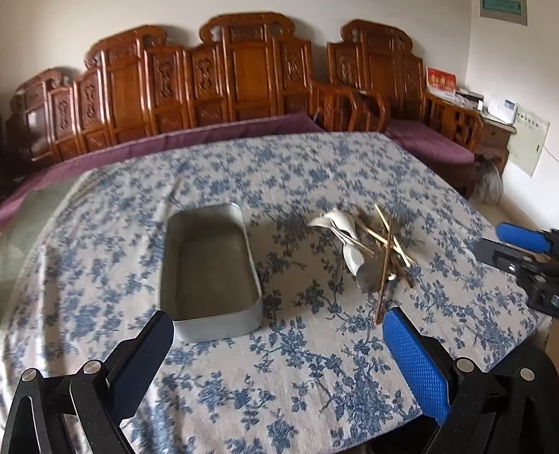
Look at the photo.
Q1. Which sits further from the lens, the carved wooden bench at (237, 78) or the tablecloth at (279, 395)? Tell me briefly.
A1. The farther one is the carved wooden bench.

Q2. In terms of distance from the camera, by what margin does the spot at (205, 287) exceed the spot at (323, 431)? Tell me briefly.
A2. By about 15.1cm.

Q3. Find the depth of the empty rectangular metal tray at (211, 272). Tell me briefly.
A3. 37.4cm from the camera.

